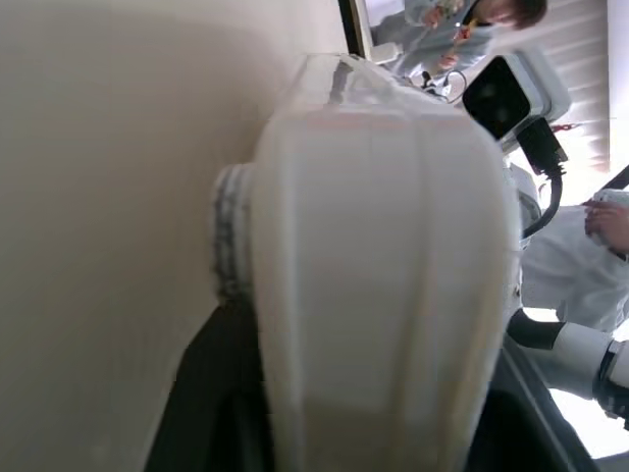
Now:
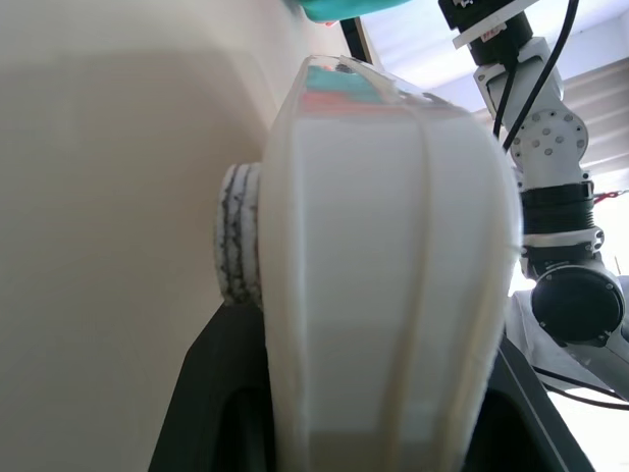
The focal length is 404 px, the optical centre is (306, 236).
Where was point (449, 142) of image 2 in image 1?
moved
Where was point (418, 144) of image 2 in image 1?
moved
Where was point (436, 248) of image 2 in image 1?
moved
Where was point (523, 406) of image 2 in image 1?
on the gripper
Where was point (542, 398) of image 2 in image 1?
on the gripper
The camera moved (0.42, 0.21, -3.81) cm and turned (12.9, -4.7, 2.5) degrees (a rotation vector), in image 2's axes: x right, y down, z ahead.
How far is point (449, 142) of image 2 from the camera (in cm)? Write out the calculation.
In image 1: it moved, so can't triangulate
Depth ≈ 5.8 cm
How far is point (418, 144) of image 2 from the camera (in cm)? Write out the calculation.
In image 1: it moved, so can't triangulate
Depth ≈ 5.8 cm
